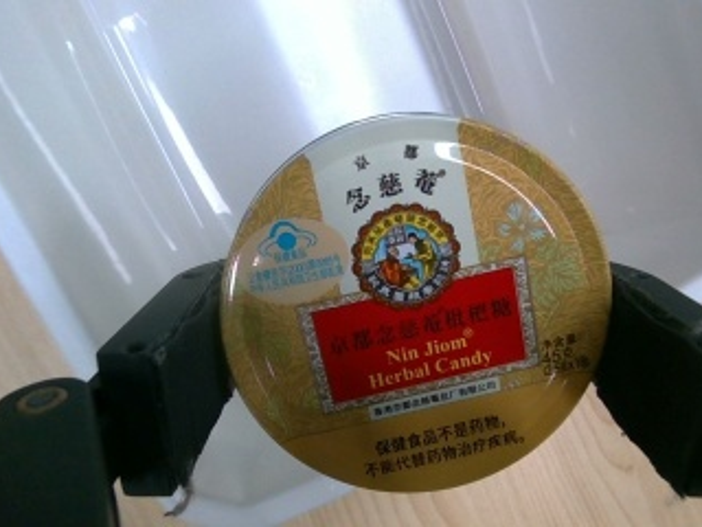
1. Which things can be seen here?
A round candy tin, black gripper jaws, a translucent plastic container and a light wood-look surface are in view.
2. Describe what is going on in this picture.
A black two-jawed gripper is holding a round candy tin with a gold, white and red lid. Behind it is a clear or whitish plastic container resting on a light wood-look surface.
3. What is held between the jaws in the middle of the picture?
It is a round tin of Nin Jiom Herbal Candy.
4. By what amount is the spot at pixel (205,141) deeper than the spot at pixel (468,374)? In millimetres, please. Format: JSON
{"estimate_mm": 141}
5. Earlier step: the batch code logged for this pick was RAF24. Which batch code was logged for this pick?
The batch code logged was RAF24.
